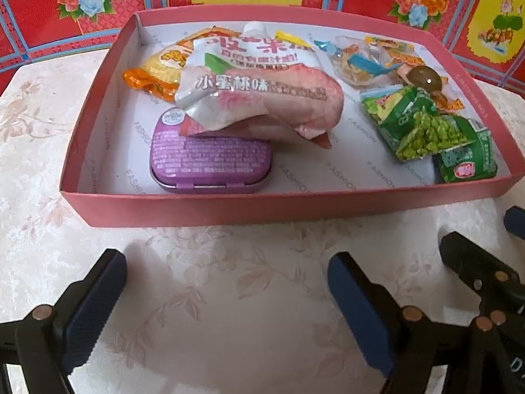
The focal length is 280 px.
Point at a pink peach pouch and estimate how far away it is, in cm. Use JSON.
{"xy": [266, 92], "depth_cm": 10.6}
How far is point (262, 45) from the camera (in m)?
0.13
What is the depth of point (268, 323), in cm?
10.4
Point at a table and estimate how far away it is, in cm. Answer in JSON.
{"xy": [21, 231], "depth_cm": 12.2}
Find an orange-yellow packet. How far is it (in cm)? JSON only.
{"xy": [157, 74], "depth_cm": 15.6}
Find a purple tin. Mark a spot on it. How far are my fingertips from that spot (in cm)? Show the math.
Where the fingertips would meet: at (225, 249), depth ≈ 13.1 cm
Purple tin: at (210, 159), depth ≈ 12.7 cm
Forward = object depth - fingertip depth = 12.7 - 13.1 = -0.4 cm
Right of the fingertips ≈ -0.7 cm
Down from the fingertips ≈ -4.2 cm
Distance = √(forward² + right² + down²) = √((-0.4)² + (-0.7)² + (-4.2)²) = 4.3 cm
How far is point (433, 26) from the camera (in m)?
0.20
